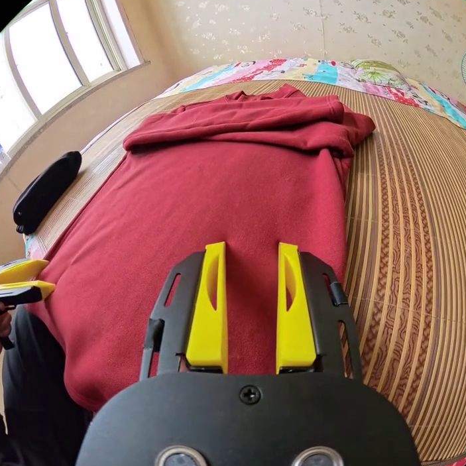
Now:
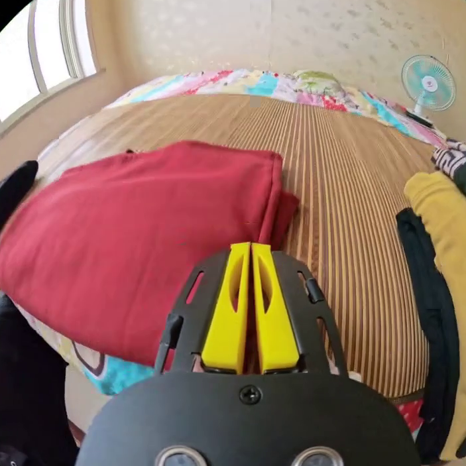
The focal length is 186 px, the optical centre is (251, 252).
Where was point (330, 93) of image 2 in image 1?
[395, 85]
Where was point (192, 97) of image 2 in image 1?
[248, 84]
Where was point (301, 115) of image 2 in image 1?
[378, 108]
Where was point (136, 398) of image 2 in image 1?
on the gripper
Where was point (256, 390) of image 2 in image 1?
on the gripper
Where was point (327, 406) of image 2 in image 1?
on the gripper
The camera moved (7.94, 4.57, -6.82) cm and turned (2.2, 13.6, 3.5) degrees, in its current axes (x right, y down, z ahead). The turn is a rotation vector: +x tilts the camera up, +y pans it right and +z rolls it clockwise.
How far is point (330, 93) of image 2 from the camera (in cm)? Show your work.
Same point in image 1: (395, 85)
Lens distortion: too large to triangulate
Estimated depth: about 83.2 cm
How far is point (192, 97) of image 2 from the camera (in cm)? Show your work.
Same point in image 1: (248, 84)
Lens distortion: too large to triangulate
Estimated depth: about 68.0 cm
